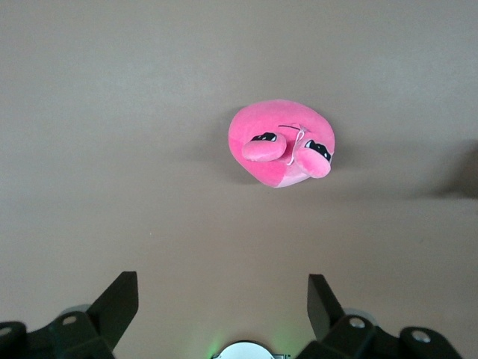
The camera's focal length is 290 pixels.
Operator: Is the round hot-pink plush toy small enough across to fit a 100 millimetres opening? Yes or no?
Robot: no
